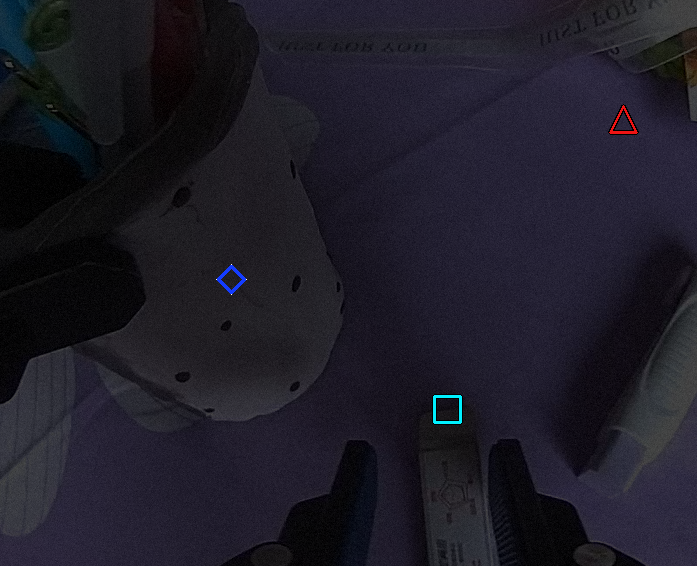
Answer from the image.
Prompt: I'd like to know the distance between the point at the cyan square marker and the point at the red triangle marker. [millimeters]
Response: about 131 mm

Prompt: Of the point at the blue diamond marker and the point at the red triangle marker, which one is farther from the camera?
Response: the point at the red triangle marker

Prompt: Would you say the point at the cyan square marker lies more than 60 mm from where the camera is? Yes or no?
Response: yes

